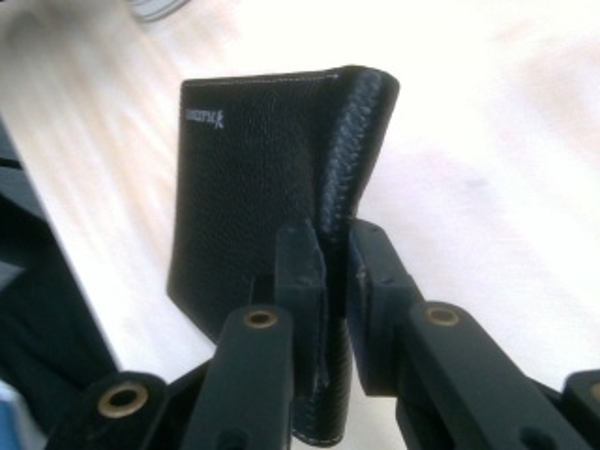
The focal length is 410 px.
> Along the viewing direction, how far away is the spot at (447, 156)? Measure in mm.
195
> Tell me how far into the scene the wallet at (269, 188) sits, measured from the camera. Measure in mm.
127
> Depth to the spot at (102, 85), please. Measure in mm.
242
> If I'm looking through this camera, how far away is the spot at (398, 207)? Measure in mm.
194
